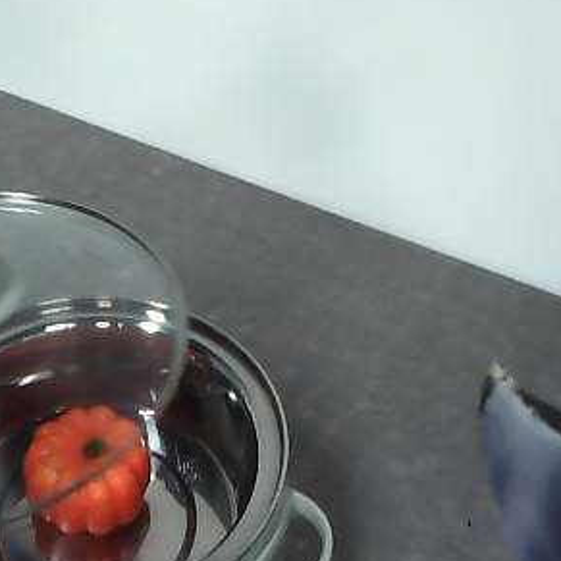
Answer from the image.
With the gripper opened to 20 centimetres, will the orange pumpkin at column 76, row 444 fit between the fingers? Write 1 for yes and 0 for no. 1
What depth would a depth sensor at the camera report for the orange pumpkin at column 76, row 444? Roughly 54.3 centimetres.
